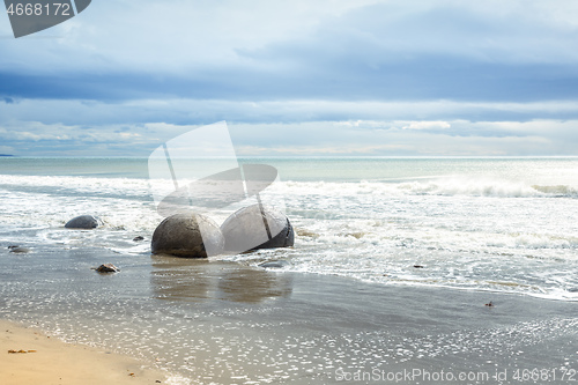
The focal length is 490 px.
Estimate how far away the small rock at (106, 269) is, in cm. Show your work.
Endpoints: (93, 268), (118, 268)
Physical size ≈ 38.4 cm
Apparent size = 118 - 93 = 25 px
Distance = focal length × physical size / apparent size = 490 × 38.4 / 25 = 752.6 cm
